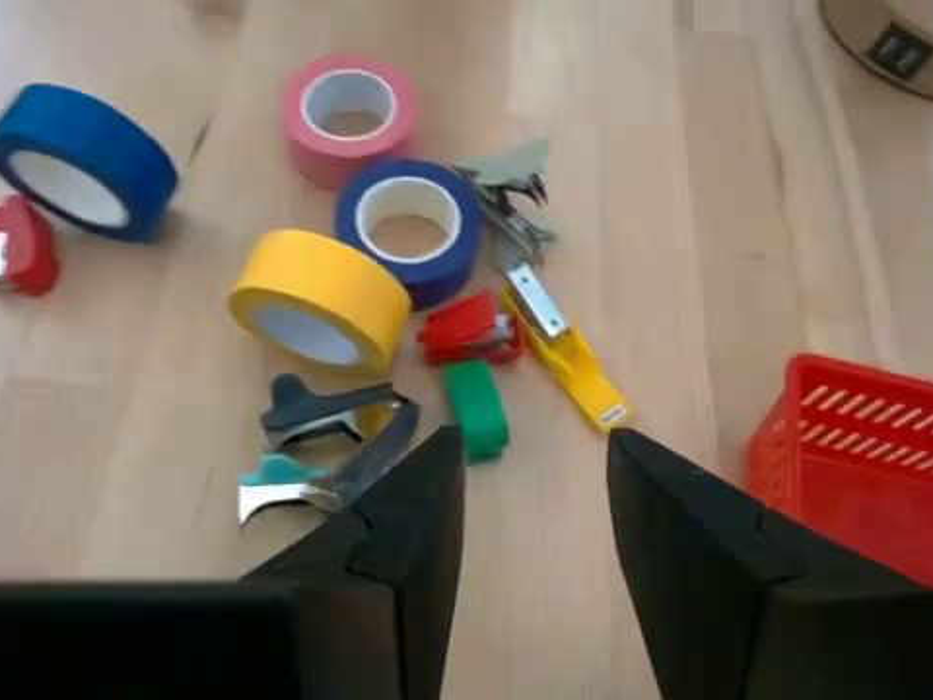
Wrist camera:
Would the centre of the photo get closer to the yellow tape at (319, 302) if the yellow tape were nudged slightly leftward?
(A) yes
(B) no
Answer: B
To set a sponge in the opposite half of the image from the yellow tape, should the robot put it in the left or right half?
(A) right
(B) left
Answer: A
